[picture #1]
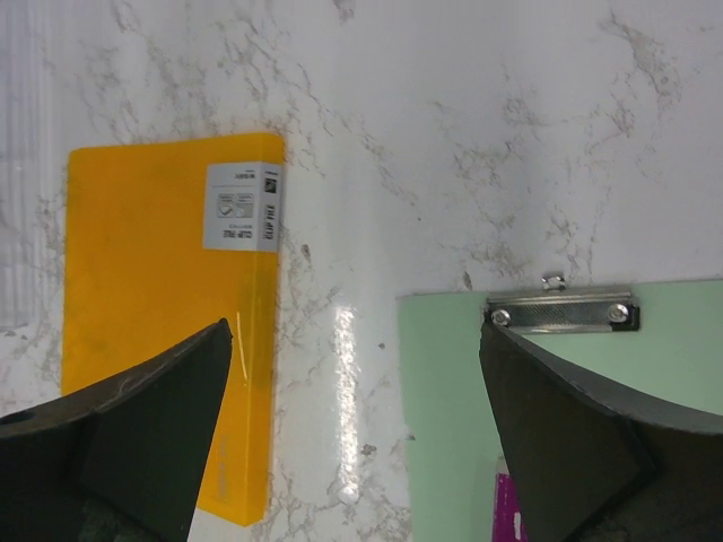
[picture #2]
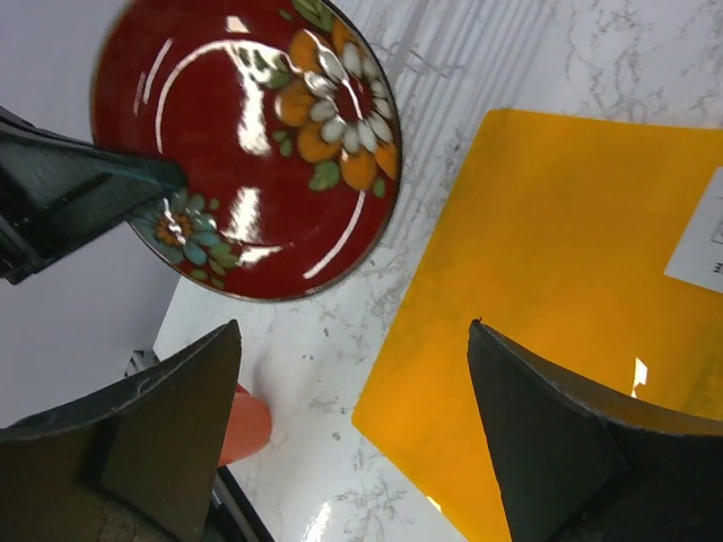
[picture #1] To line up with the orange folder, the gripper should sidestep left.
